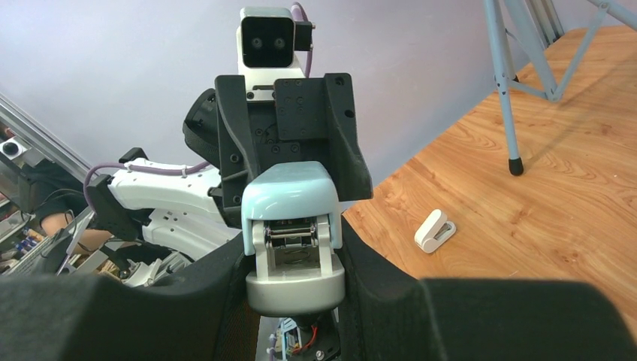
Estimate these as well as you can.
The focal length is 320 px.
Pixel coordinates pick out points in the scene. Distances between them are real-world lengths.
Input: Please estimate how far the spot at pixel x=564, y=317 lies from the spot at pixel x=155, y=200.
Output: Around 46.3 centimetres.
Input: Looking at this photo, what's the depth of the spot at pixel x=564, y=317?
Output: I'd estimate 3.1 centimetres.
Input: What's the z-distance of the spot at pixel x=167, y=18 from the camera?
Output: Estimated at 63.7 centimetres.
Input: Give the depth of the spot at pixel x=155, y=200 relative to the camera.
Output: Depth: 42.8 centimetres.
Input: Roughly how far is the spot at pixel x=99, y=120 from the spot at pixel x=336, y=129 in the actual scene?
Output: About 67.4 centimetres, straight-line.
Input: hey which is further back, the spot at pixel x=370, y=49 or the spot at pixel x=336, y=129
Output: I'd go with the spot at pixel x=370, y=49.
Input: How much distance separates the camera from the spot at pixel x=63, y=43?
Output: It's about 62.8 centimetres away.
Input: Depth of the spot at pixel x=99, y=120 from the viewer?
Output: About 68.8 centimetres from the camera.
